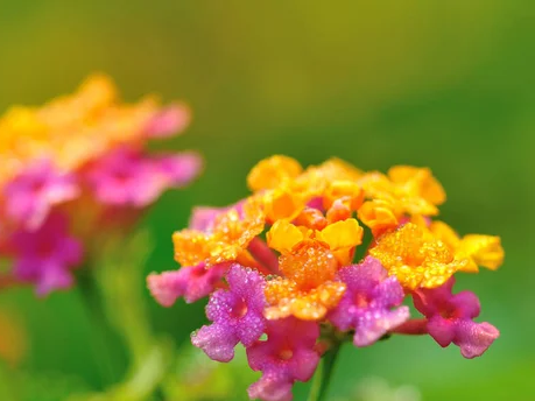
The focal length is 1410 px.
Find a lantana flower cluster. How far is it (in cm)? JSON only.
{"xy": [325, 267], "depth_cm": 12.1}
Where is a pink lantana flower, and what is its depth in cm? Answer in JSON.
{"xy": [455, 319], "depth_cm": 12.3}
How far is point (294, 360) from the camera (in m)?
0.12
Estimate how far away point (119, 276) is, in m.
0.18
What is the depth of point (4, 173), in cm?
16.3
